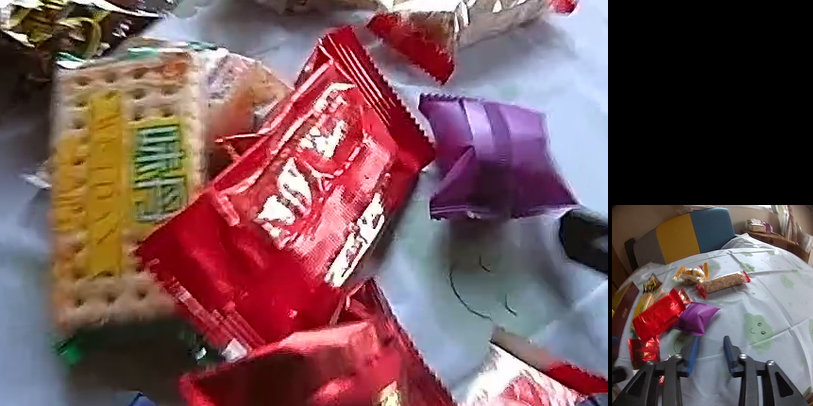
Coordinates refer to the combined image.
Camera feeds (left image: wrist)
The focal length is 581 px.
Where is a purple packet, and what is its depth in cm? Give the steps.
Position in the image: (493, 162)
Opposite edges: (492, 100), (505, 221)
Size in the image = √((505 − 492)² + (221 − 100)²) = 122 px
True size ≈ 4.5 cm
Distance from the camera = focal length × true size / size in the image = 581 × 4.5 / 122 = 21.4 cm
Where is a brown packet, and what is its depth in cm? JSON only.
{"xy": [35, 21], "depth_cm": 20.3}
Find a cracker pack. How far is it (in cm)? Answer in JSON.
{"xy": [120, 182], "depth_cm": 17.4}
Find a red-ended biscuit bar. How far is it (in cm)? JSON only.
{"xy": [479, 16], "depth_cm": 27.4}
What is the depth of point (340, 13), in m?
0.283
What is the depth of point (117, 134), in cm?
17.8
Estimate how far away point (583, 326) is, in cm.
20.9
